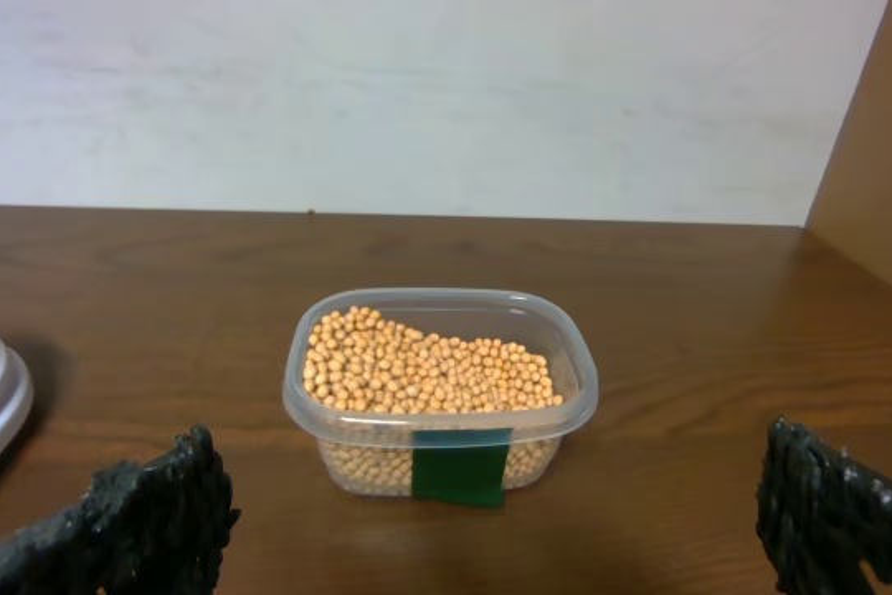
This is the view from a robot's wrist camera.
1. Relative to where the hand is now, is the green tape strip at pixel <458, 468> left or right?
left
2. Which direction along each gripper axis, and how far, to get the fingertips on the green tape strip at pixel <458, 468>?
left: 0.5 in / down: 4.6 in / forward: 5.2 in
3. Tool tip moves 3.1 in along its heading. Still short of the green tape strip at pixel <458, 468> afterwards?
yes
